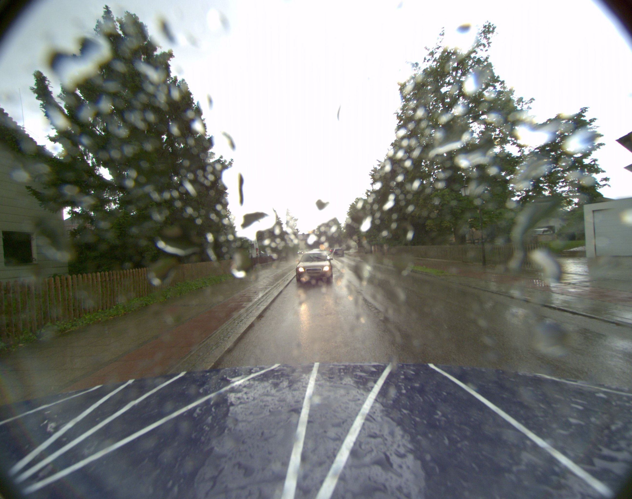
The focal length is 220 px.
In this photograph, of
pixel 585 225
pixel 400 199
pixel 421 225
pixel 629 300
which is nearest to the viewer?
pixel 629 300

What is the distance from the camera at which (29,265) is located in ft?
25.9

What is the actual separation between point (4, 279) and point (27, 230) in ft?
5.84

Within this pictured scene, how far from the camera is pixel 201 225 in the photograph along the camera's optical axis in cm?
903

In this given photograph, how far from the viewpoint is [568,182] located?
1289 cm

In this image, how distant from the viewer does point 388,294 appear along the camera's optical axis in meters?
7.51

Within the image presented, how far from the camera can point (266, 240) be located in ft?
131

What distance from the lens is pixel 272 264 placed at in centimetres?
2340

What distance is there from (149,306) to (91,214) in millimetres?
4280

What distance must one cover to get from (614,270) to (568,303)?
8951mm

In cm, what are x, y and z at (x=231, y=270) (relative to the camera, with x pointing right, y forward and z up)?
(-498, 1290, -105)

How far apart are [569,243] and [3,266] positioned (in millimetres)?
31160

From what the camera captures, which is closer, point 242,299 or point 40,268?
point 242,299

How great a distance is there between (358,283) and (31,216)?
41.3 feet

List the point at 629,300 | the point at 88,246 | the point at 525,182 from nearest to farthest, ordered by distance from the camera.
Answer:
1. the point at 629,300
2. the point at 88,246
3. the point at 525,182

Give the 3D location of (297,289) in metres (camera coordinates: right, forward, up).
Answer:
(-0.86, 9.46, -1.61)

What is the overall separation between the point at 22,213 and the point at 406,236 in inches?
922

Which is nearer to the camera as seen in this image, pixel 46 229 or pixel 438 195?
pixel 46 229

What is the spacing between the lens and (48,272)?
838 cm

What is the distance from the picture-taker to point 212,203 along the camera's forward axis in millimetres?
8951

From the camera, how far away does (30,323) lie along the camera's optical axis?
4.19 metres

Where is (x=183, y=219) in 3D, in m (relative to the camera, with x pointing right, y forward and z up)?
(-6.35, 10.53, 1.55)

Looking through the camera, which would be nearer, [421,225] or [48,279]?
[48,279]
